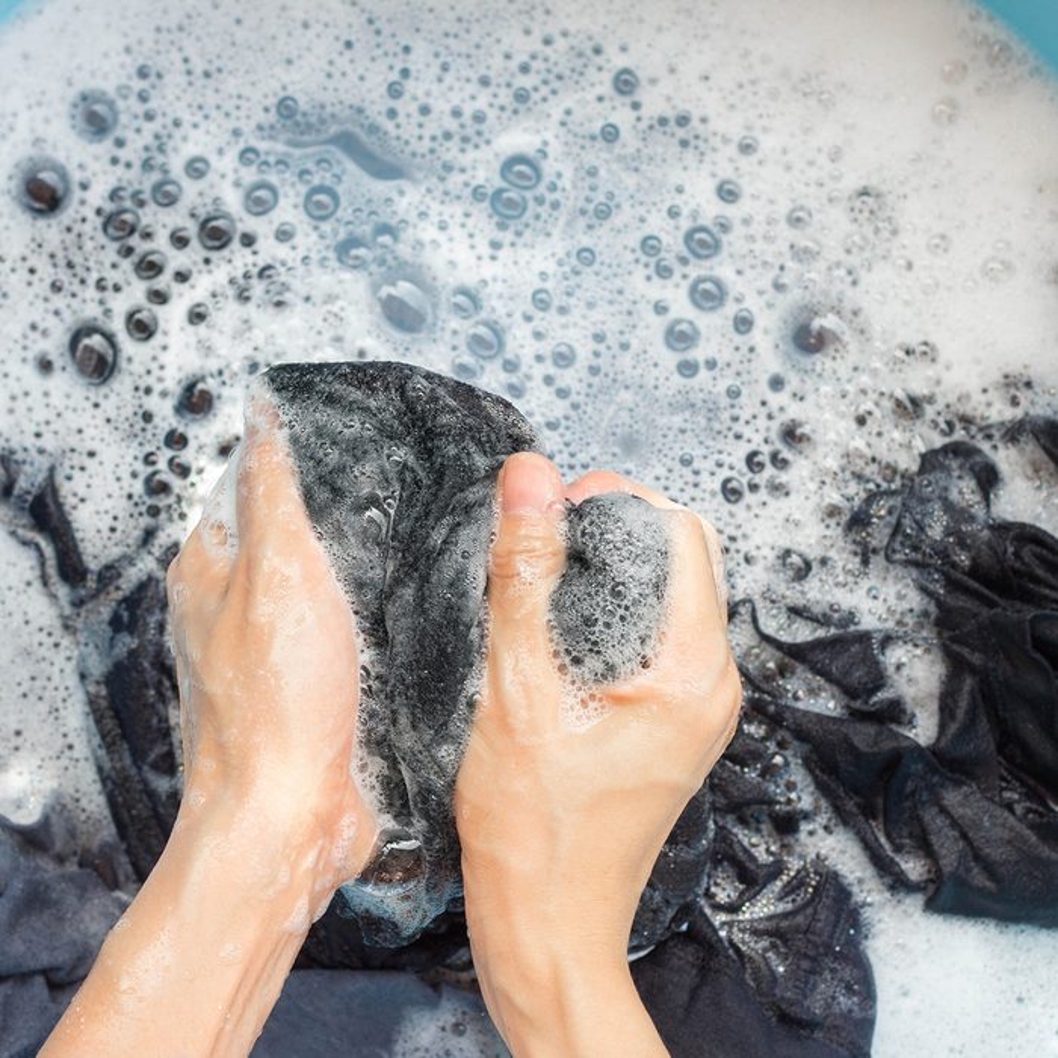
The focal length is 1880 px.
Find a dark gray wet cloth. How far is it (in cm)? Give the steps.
Location: (431, 590)
Opposite edges: (426, 372), (458, 894)
Size in the image = √((458 − 426)² + (894 − 372)²) = 523 px
Actual size ≈ 19.0 cm
Depth = focal length × actual size / size in the image = 1880 × 19.0 / 523 = 68.3 cm
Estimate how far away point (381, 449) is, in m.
0.694
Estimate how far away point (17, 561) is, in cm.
85.1
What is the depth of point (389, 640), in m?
0.685
